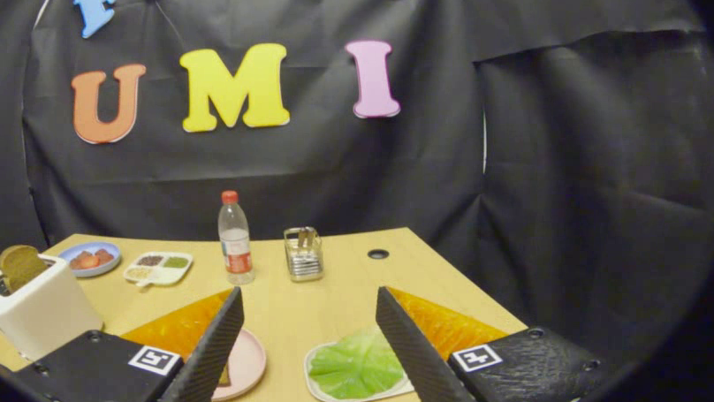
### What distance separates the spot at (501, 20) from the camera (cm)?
65.4

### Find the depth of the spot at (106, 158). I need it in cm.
67.2

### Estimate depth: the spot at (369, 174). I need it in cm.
96.5

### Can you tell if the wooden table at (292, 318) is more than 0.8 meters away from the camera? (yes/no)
No.

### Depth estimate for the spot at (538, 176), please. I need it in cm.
73.3

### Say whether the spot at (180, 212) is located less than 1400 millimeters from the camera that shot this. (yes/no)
Yes.

